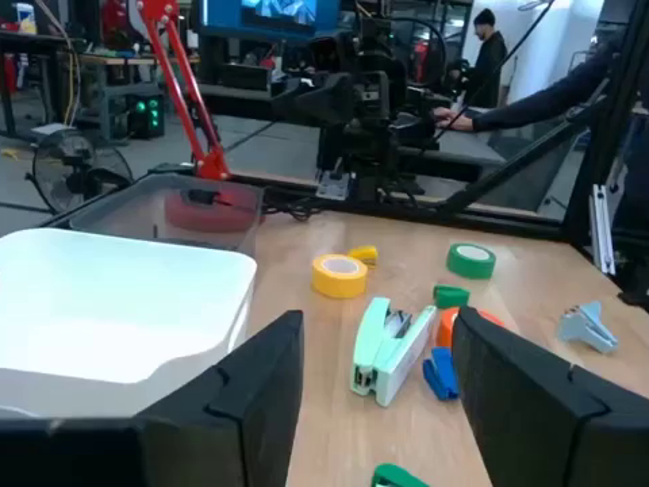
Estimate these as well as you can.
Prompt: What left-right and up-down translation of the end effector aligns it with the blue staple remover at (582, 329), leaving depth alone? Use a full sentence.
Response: The gripper is lined up with the blue staple remover at (582, 329) once it moves 9.4 in right and 6.8 in down.

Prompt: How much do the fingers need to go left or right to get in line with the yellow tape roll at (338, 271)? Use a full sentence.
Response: The sideways correction needed to align the end effector with the yellow tape roll at (338, 271) is 0.3 in left.

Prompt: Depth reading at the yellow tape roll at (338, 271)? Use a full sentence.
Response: From where the picture was taken, the yellow tape roll at (338, 271) is about 19.8 in away.

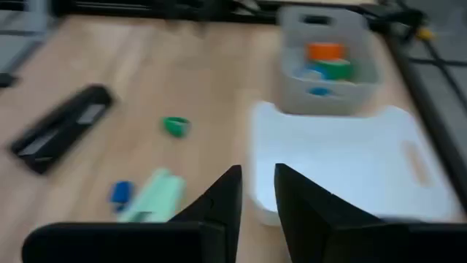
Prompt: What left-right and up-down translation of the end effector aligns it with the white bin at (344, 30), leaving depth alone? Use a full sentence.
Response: The gripper is lined up with the white bin once it moves 7.7 in right and 3.2 in up.

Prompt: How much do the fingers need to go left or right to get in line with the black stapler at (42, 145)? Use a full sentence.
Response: The sideways correction needed to align the end effector with the black stapler is 10.6 in left.

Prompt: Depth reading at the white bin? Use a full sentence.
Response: From where the picture was taken, the white bin is about 17.2 in away.

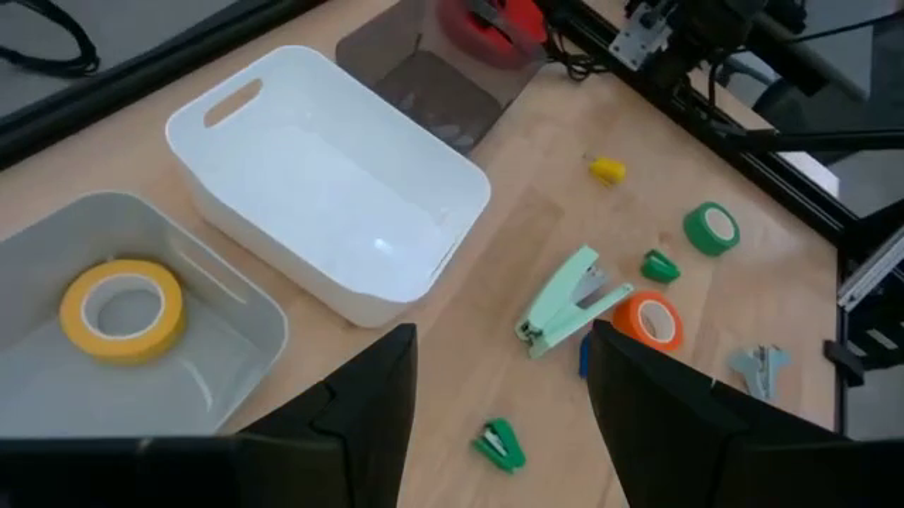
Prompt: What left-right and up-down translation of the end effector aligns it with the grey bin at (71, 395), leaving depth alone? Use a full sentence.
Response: The gripper is lined up with the grey bin once it moves 9.3 in left and 4.4 in down.

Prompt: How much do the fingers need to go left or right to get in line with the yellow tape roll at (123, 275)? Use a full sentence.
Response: The sideways correction needed to align the end effector with the yellow tape roll at (123, 275) is 8.5 in left.

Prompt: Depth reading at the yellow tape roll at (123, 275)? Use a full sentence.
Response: From where the picture was taken, the yellow tape roll at (123, 275) is about 11.1 in away.

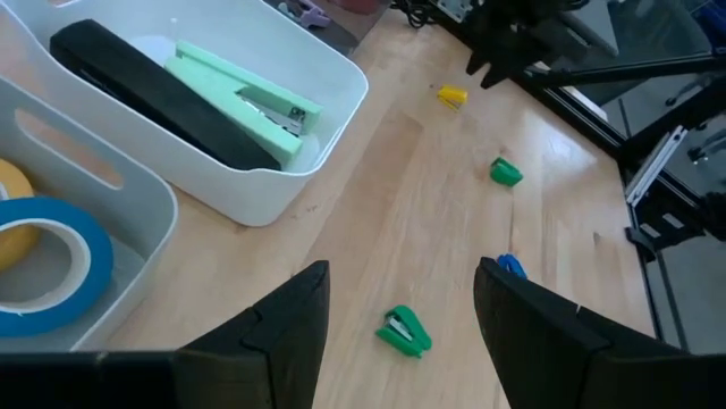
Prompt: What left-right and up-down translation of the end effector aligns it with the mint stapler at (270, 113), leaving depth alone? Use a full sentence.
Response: The gripper is lined up with the mint stapler at (270, 113) once it moves 3.6 in left and 1.0 in up.

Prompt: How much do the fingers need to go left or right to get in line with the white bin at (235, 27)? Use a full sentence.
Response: The sideways correction needed to align the end effector with the white bin at (235, 27) is 4.6 in left.

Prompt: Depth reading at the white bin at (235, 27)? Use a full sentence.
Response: From where the picture was taken, the white bin at (235, 27) is about 11.7 in away.

